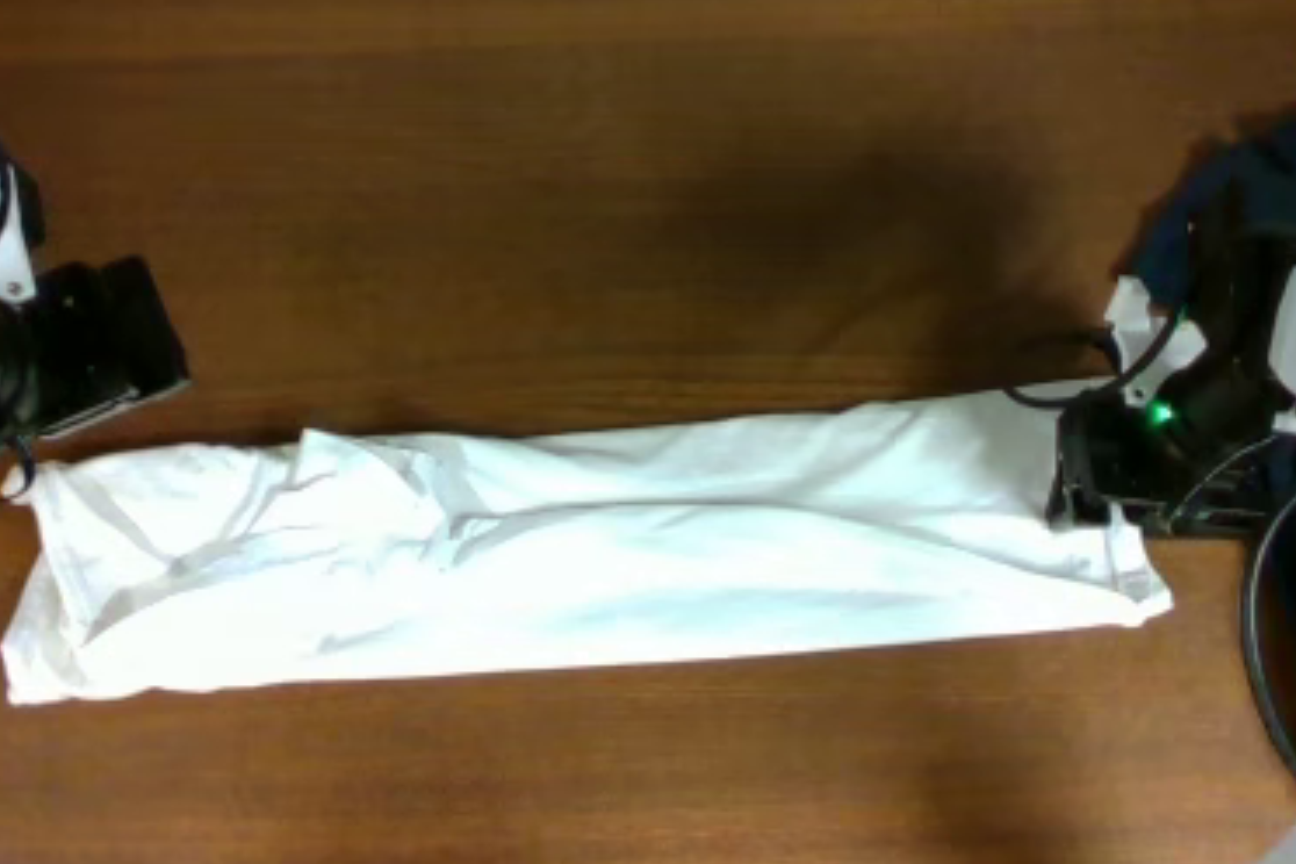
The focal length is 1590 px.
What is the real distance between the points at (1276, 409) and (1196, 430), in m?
0.048
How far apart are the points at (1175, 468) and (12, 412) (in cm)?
55.8
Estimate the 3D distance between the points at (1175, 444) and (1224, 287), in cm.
12.8
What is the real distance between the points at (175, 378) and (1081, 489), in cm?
47.1
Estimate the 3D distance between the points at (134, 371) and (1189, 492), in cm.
52.8
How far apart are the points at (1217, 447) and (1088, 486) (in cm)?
7.2
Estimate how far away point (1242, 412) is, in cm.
75.8
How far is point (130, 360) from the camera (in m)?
0.709
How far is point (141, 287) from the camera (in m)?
0.727
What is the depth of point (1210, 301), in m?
0.716
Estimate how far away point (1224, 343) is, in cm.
72.2
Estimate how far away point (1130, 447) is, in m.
0.836
